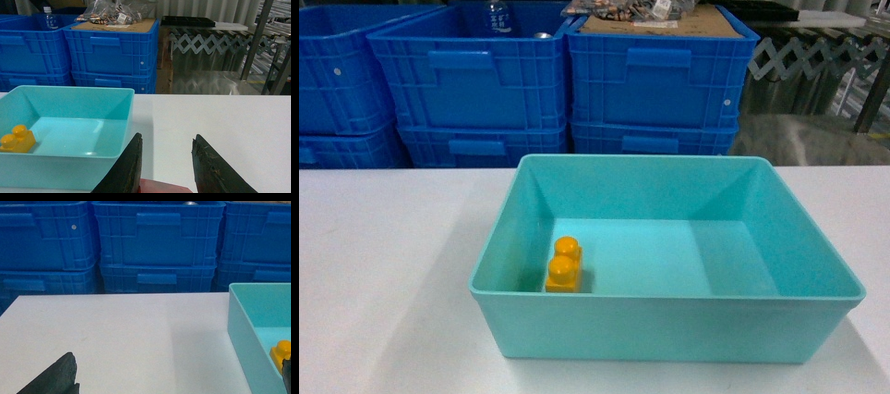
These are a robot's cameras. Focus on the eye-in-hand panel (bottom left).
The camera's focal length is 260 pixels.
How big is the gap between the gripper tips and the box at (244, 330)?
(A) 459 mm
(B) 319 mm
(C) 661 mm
(B)
